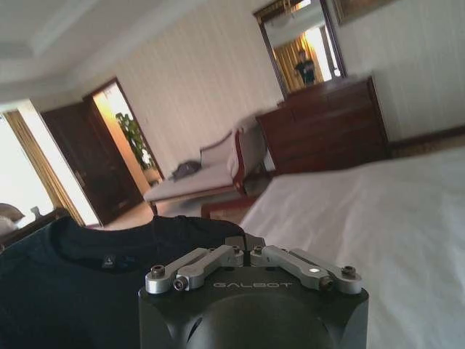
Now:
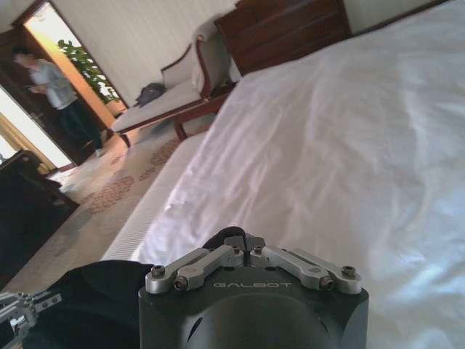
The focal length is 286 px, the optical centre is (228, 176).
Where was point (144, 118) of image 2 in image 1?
[176, 193]
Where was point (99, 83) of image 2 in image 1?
[142, 151]
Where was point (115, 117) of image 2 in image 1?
[149, 184]
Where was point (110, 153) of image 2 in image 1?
[136, 220]
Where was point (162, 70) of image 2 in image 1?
[201, 151]
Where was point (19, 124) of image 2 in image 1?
[63, 180]
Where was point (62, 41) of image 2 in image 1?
[119, 114]
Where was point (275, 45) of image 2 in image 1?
[312, 144]
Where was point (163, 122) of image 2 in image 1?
[193, 199]
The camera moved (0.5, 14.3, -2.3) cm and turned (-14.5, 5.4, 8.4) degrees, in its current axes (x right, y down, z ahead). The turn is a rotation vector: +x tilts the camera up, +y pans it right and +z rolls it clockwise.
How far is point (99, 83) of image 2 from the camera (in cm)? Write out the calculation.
Match in image 1: (142, 151)
Lens distortion: small
With the camera's turn undone = (142, 151) rotated by (14.5, -5.4, -8.4) degrees = (98, 89)
Parallax in y = 89 − 83 = 6 px, too small to triangulate
Estimated depth ≈ 527.3 cm
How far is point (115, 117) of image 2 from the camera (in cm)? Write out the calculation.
Match in image 1: (149, 184)
Lens distortion: small
With the camera's turn undone = (149, 184) rotated by (14.5, -5.4, -8.4) degrees = (114, 124)
Parallax in y = 124 − 117 = 7 px, too small to triangulate
Estimated depth ≈ 541.8 cm
